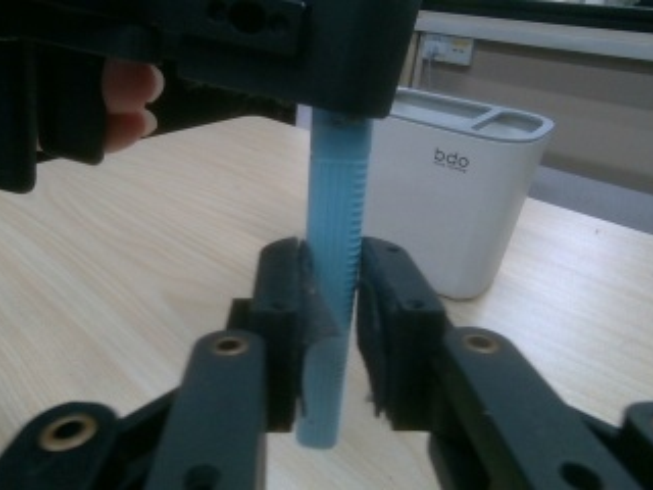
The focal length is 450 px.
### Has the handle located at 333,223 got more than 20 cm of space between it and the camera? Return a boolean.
False

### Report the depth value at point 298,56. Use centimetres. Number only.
6.4

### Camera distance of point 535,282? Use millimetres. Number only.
332

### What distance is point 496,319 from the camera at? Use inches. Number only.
11.4

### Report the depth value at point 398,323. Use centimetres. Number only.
7.0

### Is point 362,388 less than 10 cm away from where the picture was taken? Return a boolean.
False

